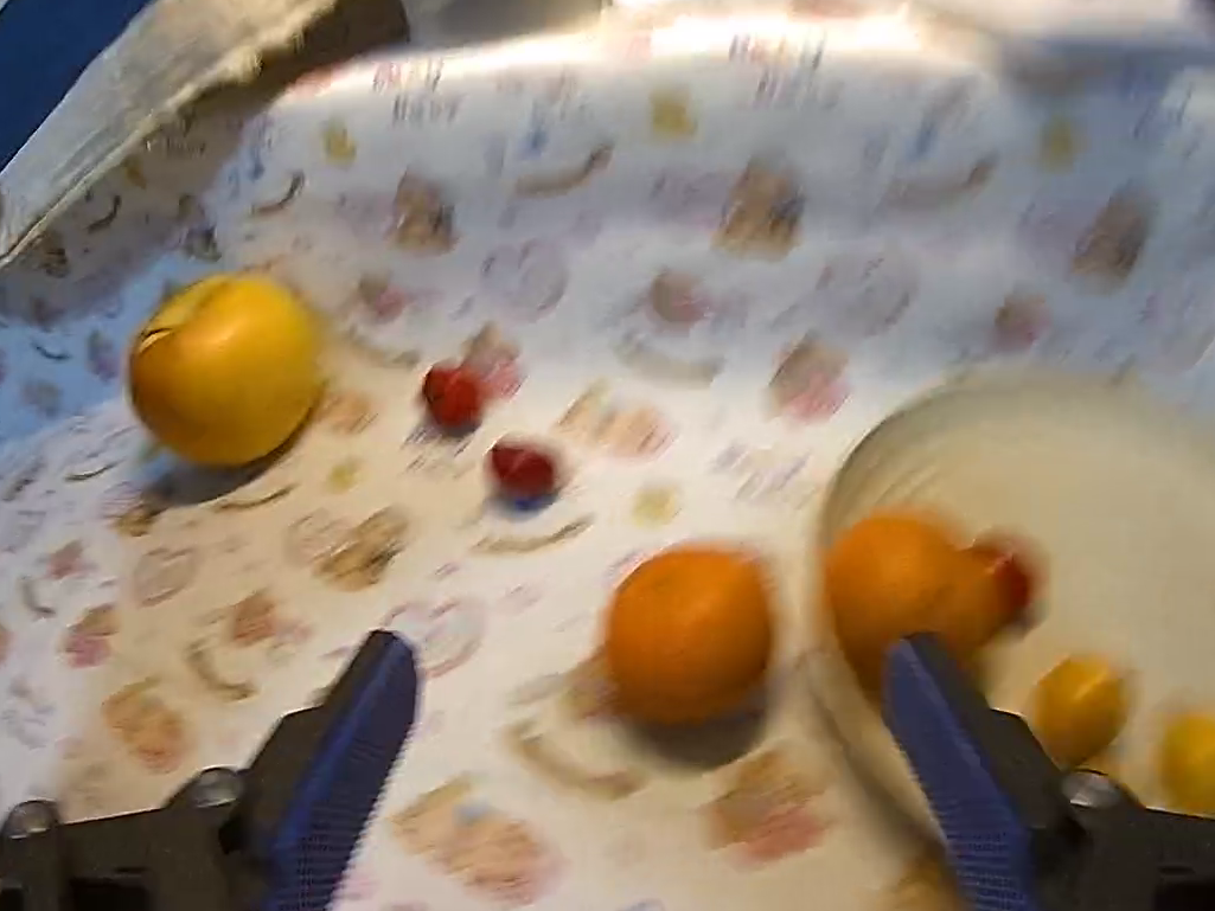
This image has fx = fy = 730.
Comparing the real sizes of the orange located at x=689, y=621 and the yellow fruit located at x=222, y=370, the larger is the yellow fruit.
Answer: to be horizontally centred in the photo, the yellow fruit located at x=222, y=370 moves right.
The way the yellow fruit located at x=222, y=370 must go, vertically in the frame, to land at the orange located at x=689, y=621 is down.
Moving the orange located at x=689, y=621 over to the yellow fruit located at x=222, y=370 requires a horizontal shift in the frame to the left.
